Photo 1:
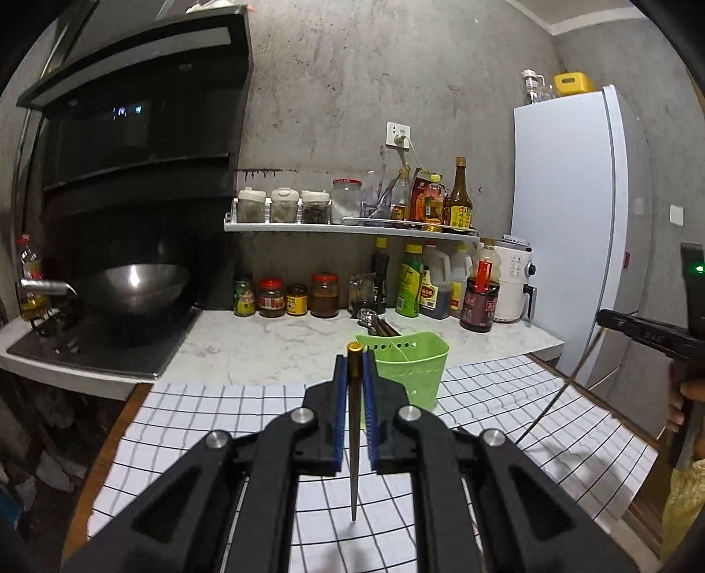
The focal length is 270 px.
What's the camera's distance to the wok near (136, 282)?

0.654 m

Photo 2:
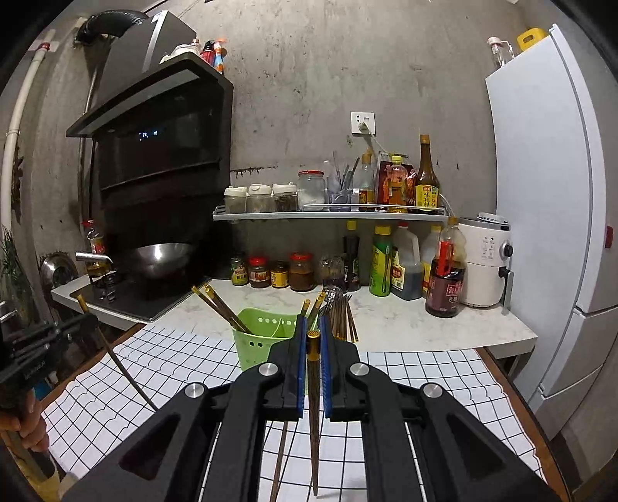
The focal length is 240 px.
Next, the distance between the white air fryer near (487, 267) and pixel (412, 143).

0.504 m

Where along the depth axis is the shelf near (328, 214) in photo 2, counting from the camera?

0.717 m

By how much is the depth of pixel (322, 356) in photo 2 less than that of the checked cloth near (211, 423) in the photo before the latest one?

0.264 m

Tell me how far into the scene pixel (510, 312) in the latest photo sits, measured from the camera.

0.601 m

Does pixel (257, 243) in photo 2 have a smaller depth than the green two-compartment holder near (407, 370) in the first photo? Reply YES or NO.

NO

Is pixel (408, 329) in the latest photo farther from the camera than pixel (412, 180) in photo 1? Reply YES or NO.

NO

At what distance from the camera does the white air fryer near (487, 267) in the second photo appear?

0.602 m

